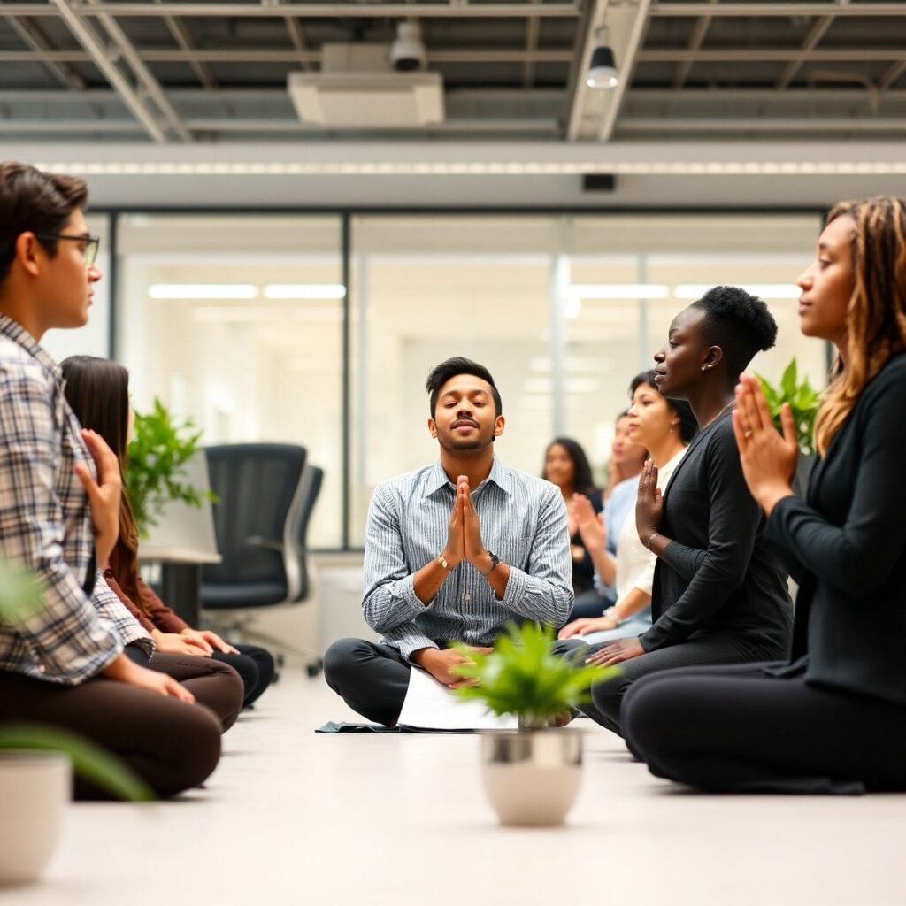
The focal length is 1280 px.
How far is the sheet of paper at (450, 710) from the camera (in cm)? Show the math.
Endpoints: (404, 697), (517, 726)
True size ≈ 32.6 cm
Apparent size = √((517 - 404)² + (726 - 697)²) = 117 px
Depth = focal length × true size / apparent size = 1280 × 32.6 / 117 = 356.6 cm
